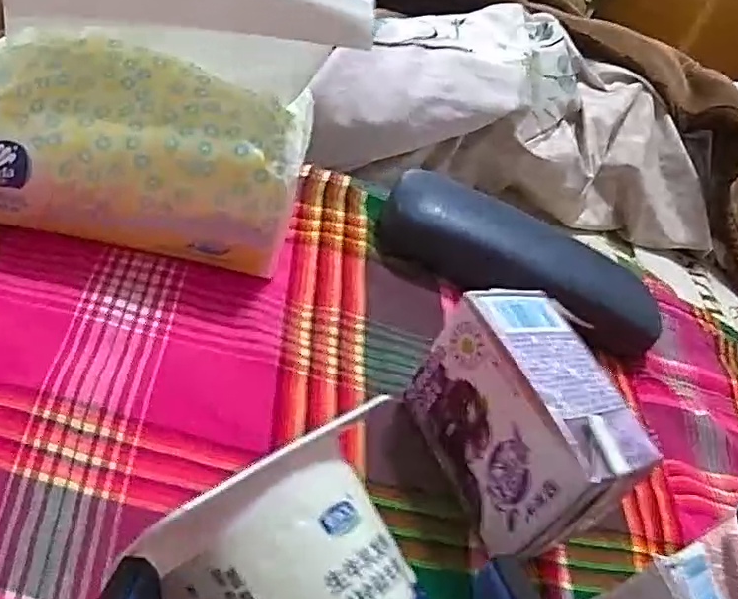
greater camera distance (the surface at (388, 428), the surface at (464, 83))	the surface at (464, 83)
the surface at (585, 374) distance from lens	17.1 centimeters
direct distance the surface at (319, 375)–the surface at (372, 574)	9.9 centimeters
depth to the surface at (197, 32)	18.8 centimeters
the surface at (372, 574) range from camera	10.8 centimeters
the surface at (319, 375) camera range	20.2 centimeters
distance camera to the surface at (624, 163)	64.4 centimeters
